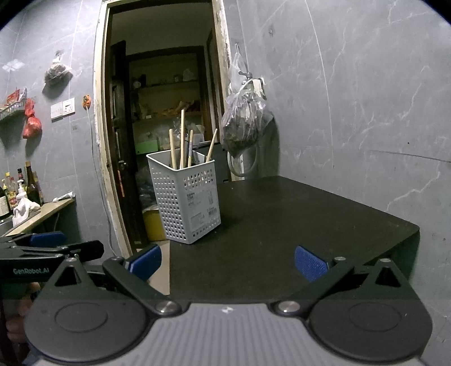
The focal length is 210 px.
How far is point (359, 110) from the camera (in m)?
0.42
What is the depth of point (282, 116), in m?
0.81
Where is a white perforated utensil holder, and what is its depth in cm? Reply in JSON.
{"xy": [187, 193], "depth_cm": 36.9}
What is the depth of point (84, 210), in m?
0.99
